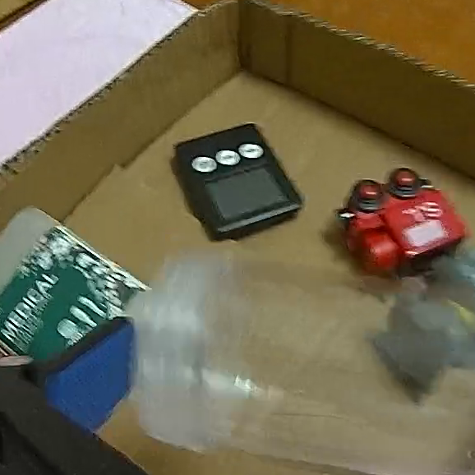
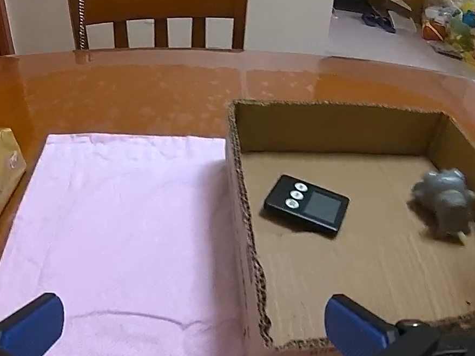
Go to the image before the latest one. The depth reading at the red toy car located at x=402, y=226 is 29.2 centimeters.
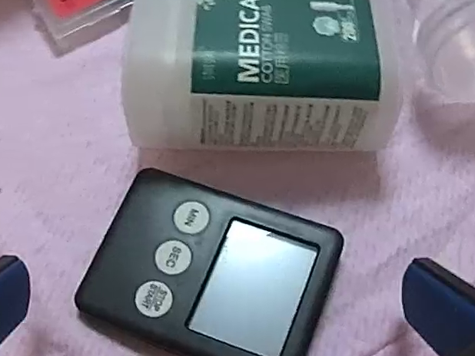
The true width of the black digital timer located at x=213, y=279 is 6.7 centimeters.
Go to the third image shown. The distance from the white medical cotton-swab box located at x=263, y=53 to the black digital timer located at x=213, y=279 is 6.6 centimeters.
